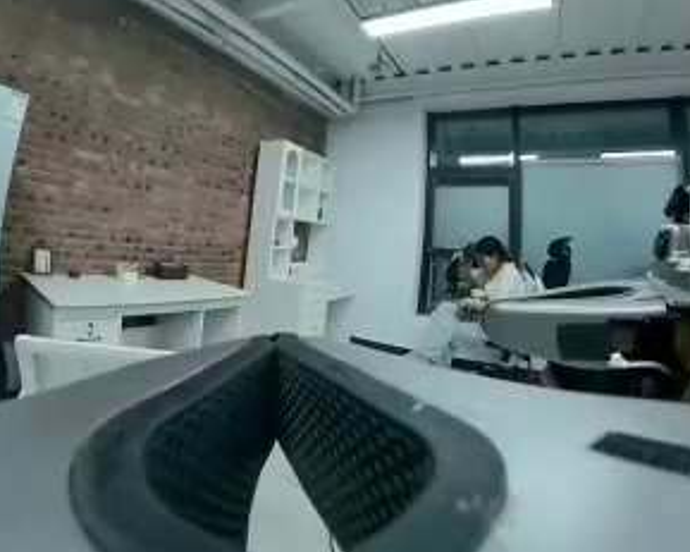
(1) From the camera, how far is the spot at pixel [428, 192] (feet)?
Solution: Depth: 12.3 ft.
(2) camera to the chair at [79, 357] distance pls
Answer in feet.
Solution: I'd say 2.1 ft.
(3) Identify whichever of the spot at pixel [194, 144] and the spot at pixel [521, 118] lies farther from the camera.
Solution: Looks like the spot at pixel [521, 118].
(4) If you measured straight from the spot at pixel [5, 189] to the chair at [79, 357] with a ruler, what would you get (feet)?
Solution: It's about 2.5 ft.
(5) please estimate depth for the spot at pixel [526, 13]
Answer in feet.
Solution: Its depth is about 7.1 ft.
